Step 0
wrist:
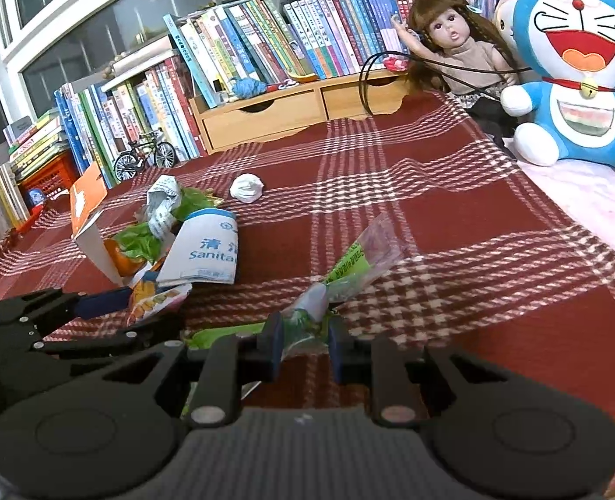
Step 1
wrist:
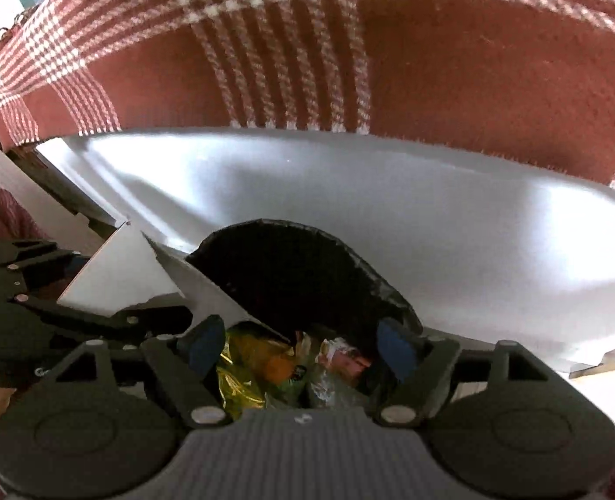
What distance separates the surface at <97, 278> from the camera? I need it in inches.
5.9 inches
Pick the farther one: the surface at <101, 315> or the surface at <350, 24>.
the surface at <101, 315>
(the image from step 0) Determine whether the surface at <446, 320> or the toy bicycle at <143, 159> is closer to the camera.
the surface at <446, 320>
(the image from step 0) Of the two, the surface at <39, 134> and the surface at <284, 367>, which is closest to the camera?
the surface at <284, 367>
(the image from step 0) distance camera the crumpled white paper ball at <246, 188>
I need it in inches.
14.0 inches
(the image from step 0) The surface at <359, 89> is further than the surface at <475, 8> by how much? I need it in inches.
7.1 inches
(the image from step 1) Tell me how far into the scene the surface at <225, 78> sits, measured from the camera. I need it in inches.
6.0 inches
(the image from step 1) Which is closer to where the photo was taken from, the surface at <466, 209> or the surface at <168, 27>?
the surface at <168, 27>
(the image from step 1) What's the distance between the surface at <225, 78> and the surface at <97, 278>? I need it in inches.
5.0 inches
